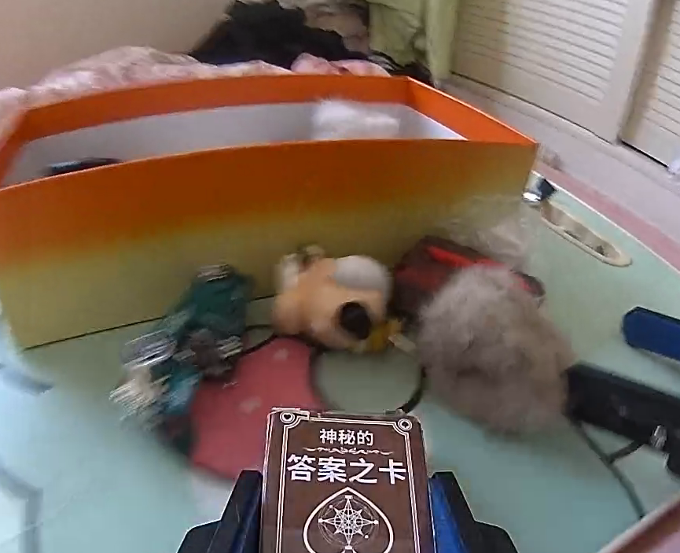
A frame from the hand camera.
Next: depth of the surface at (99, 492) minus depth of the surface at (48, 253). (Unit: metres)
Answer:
approx. -0.028 m
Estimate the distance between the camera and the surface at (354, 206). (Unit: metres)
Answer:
approx. 0.186 m
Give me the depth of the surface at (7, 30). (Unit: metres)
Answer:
approx. 0.869 m
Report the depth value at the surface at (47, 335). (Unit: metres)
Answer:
approx. 0.169 m
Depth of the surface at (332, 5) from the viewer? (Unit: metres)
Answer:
approx. 1.133 m
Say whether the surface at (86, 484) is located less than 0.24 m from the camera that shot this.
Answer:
yes
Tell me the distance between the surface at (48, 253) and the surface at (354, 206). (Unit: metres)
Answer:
approx. 0.115 m
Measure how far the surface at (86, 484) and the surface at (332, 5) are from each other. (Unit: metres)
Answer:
approx. 1.277 m
